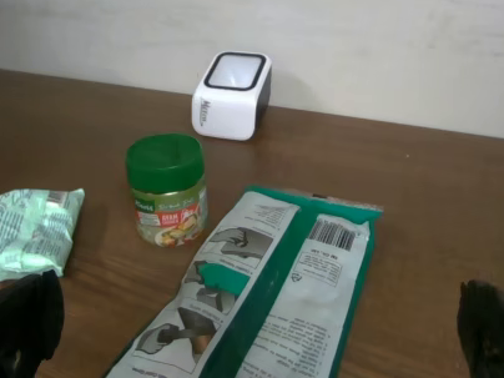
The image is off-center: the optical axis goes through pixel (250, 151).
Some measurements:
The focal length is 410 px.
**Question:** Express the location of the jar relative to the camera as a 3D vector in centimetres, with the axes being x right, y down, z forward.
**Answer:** (-7.3, 0.3, 34.0)

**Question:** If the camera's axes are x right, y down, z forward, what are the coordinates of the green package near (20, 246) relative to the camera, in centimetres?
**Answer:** (-18.1, 7.4, 31.6)

